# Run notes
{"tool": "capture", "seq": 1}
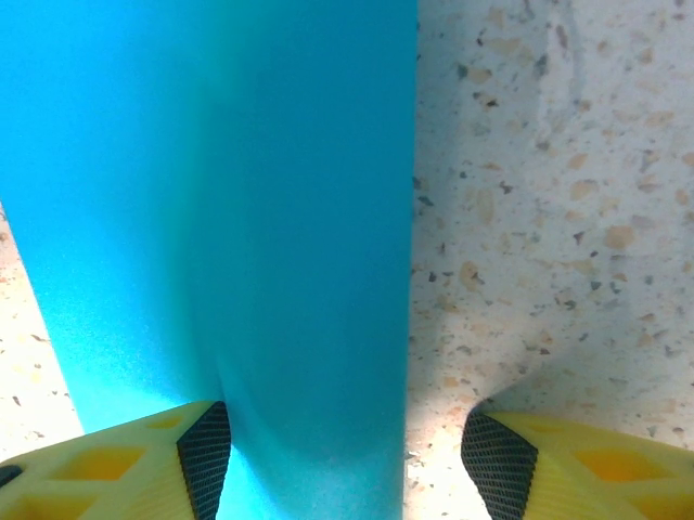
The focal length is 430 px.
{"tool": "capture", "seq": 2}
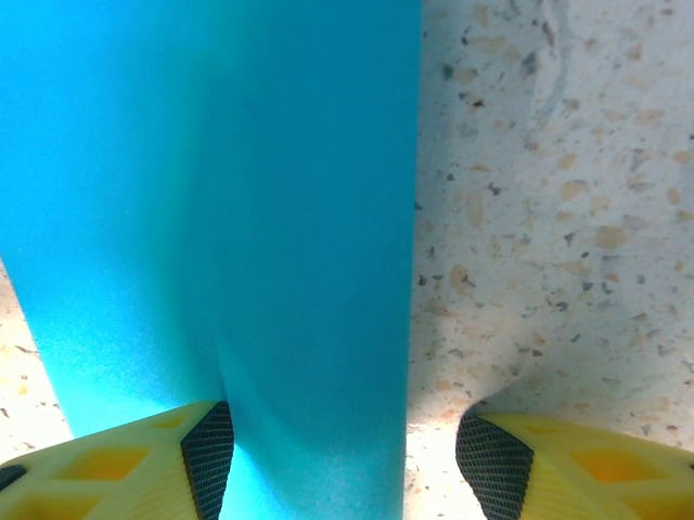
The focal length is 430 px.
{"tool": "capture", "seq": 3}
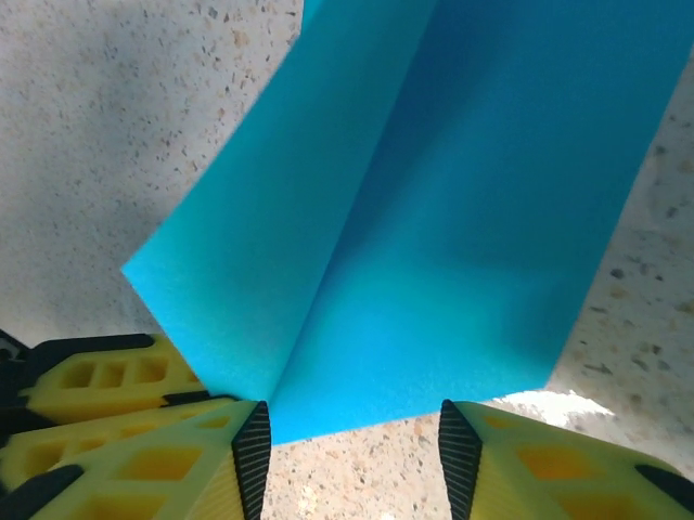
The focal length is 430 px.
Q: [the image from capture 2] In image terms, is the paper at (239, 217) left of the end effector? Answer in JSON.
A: {"estimate": true}
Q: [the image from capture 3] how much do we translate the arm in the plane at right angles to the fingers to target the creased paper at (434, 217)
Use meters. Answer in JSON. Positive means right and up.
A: {"right_m": 0.020, "up_m": 0.035}
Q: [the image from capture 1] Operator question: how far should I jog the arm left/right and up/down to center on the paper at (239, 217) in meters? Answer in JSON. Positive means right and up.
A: {"right_m": -0.021, "up_m": 0.046}
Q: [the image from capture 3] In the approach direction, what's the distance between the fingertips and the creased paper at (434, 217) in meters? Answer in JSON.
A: {"estimate_m": 0.034}
